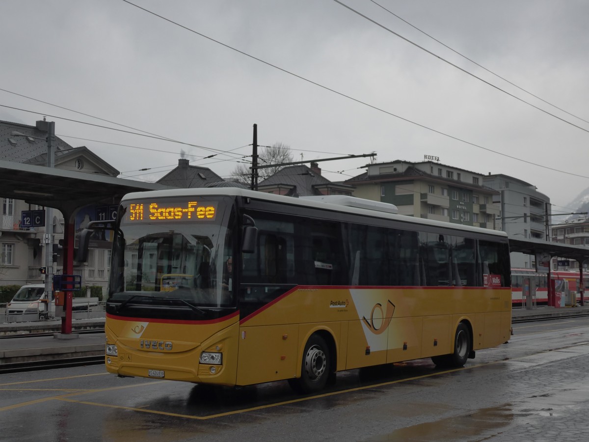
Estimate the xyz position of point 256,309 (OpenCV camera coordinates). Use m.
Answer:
(-0.52, 1.21, 9.80)

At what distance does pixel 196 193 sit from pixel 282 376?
2.87 metres

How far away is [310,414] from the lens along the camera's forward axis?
919 centimetres

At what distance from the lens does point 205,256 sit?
30.9 feet

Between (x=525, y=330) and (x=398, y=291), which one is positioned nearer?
(x=398, y=291)

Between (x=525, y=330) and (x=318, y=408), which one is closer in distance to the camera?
(x=318, y=408)

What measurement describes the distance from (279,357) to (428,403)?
2246 mm

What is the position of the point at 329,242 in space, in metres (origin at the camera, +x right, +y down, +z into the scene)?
(0.56, 0.35, 11.49)

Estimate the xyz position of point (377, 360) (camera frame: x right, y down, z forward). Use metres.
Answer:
(1.45, 2.43, 12.49)

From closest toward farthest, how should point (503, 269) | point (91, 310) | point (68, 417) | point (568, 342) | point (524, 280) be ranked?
point (68, 417), point (503, 269), point (568, 342), point (91, 310), point (524, 280)

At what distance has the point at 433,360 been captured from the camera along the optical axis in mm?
15375

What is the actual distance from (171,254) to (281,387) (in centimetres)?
353

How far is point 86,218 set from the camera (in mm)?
22781

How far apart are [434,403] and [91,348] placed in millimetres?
9643

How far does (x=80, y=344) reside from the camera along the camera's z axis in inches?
712

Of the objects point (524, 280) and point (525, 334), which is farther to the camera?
point (524, 280)

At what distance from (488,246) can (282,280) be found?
7.92 meters

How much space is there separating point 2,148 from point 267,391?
4730cm

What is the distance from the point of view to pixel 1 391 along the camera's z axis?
10.8 meters

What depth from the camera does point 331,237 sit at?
37.8 feet

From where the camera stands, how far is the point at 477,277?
16.1m

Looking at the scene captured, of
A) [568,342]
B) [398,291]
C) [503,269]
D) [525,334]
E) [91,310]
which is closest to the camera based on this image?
[398,291]

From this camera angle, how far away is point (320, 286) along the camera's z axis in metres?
11.1
